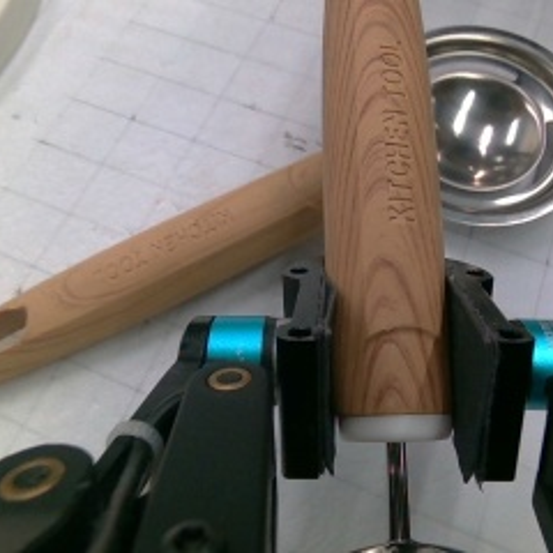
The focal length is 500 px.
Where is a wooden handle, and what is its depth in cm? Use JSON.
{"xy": [206, 245], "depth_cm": 13.3}
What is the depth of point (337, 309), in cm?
7.8
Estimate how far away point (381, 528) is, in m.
0.124
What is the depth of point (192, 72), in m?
0.177
